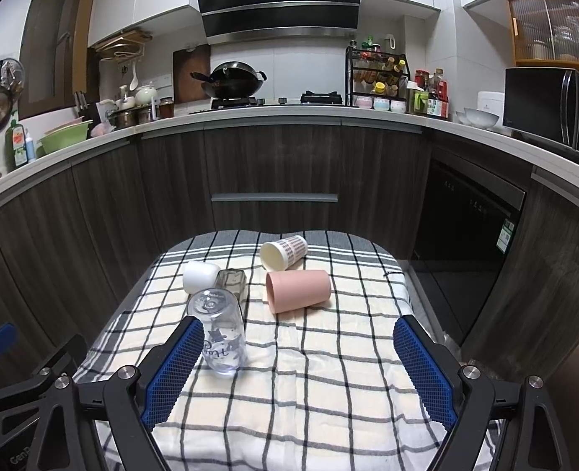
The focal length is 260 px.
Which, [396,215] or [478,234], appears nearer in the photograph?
[478,234]

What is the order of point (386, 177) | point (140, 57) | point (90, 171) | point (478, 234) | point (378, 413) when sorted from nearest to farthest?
point (378, 413), point (478, 234), point (90, 171), point (386, 177), point (140, 57)

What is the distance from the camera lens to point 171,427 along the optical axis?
245 mm

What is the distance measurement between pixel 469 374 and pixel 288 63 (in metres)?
1.685

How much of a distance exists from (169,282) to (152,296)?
55 millimetres

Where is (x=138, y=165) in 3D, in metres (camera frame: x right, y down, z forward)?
(-0.763, -0.358, 1.113)

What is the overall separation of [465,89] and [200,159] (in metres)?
1.286

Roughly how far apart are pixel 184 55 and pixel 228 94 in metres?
0.614

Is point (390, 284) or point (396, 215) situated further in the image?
point (396, 215)

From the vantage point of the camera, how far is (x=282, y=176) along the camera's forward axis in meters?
1.117

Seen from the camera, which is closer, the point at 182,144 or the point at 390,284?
the point at 390,284

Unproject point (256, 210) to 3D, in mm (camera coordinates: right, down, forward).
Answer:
(-154, -118, 1201)

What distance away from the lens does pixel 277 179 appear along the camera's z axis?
1125 millimetres

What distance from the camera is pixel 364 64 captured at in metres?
1.147

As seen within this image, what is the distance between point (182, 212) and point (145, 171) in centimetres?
29.7

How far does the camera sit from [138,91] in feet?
4.174

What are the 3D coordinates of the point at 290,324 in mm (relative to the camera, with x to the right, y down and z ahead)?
(2, 153, 426)

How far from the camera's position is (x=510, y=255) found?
18.77 inches

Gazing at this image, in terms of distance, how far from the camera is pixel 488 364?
50.2 cm

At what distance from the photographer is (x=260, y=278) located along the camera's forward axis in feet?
1.788

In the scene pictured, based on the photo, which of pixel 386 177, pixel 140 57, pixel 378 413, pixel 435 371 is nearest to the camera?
pixel 435 371

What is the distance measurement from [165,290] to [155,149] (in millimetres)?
871

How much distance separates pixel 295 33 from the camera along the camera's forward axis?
3.894 feet
